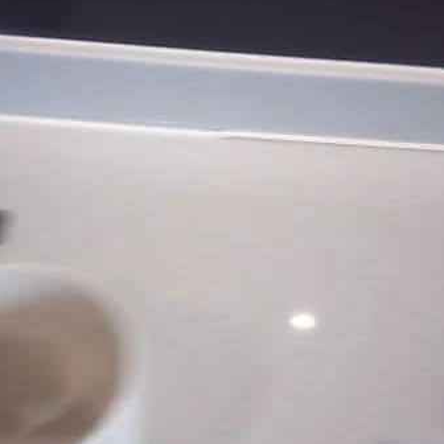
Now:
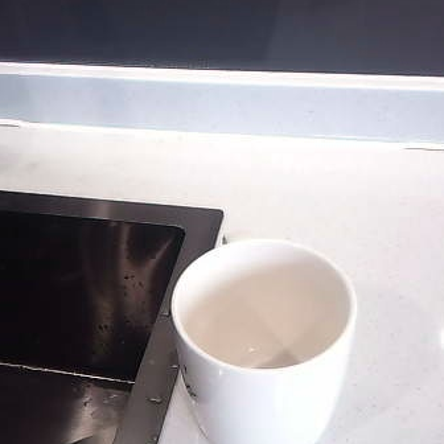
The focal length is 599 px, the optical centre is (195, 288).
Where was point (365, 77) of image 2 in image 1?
[178, 51]
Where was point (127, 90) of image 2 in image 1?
out of view
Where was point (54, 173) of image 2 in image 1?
out of view
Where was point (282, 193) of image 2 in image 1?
[83, 190]
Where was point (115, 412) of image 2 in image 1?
out of view
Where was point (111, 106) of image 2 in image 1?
out of view
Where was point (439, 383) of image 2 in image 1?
[263, 431]
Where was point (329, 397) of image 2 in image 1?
out of view
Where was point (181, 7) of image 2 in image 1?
out of view
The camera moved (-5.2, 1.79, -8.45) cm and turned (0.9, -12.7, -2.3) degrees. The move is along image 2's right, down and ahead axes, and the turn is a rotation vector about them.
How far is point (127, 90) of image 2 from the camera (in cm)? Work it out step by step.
Same point in image 1: out of view, so can't triangulate
Depth by eye ≈ 52.1 cm
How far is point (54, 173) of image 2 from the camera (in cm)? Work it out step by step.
Same point in image 1: out of view, so can't triangulate
Depth by eye ≈ 52.0 cm
